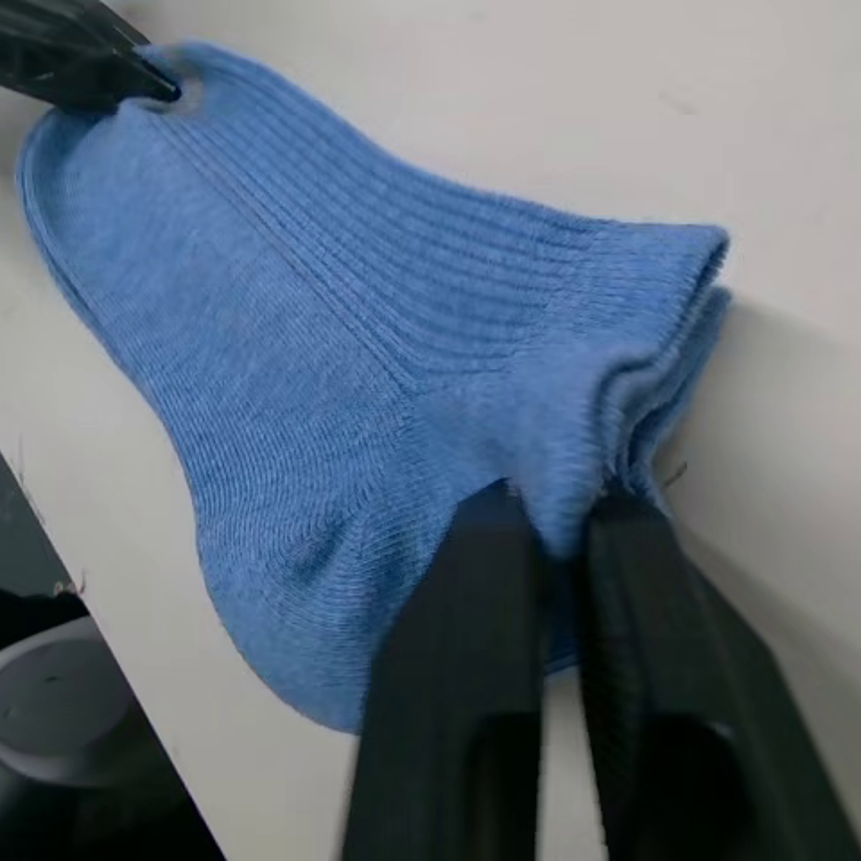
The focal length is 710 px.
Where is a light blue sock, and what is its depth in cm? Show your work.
Position in the image: (361, 339)
Opposite edges: (229, 632), (399, 161)
Apparent span = √((399 - 229)² + (632 - 161)²) = 501 px
Actual span ≈ 10.5 cm
Distance = focal length · actual span / apparent span = 710 · 10.5 / 501 = 14.9 cm
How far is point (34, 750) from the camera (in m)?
0.267
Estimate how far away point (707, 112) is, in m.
0.141
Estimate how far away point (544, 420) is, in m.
0.089
